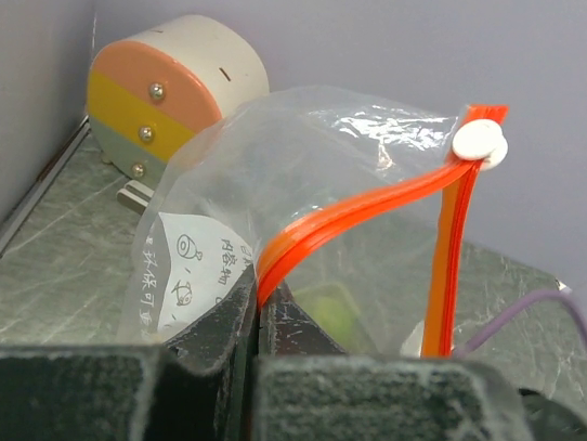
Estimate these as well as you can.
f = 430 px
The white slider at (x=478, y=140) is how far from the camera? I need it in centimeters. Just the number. 13.9
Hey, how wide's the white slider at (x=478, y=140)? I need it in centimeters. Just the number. 1.7
